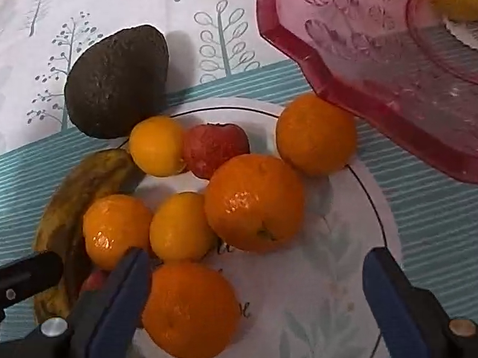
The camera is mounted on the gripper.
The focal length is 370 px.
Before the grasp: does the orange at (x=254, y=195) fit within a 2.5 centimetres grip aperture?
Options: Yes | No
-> No
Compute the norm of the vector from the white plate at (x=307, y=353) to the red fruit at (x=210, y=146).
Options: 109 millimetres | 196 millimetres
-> 109 millimetres
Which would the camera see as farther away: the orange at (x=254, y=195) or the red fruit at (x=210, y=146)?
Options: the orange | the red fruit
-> the red fruit
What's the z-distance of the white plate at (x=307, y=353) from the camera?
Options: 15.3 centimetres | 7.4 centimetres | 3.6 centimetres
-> 15.3 centimetres
